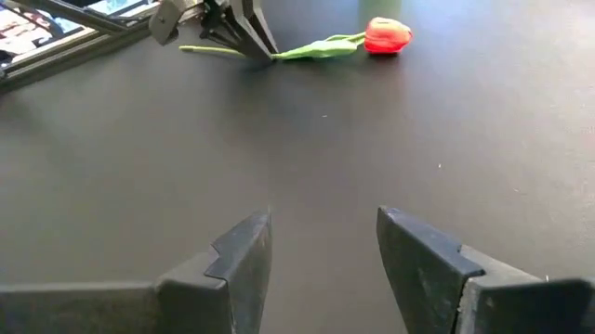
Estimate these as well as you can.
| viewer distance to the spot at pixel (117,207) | 25 centimeters |
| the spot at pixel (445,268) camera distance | 7 centimeters |
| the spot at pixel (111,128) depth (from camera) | 34 centimeters |
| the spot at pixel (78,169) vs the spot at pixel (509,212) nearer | The spot at pixel (509,212) |
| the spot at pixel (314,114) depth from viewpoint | 28 centimeters |
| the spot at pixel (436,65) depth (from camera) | 29 centimeters |
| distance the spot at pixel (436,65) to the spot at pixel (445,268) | 27 centimeters |
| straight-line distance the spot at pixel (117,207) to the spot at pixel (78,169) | 9 centimeters |
